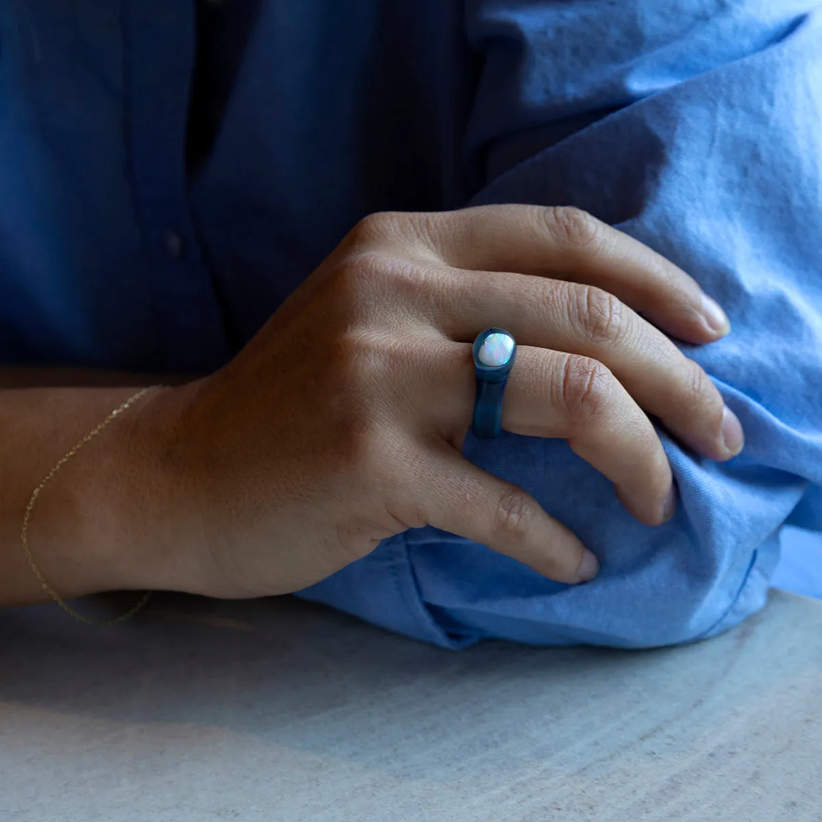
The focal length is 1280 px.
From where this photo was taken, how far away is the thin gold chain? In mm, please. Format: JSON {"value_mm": 317}
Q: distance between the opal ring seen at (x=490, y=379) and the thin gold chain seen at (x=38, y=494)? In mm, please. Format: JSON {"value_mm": 120}
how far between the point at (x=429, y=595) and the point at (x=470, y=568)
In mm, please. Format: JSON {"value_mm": 12}
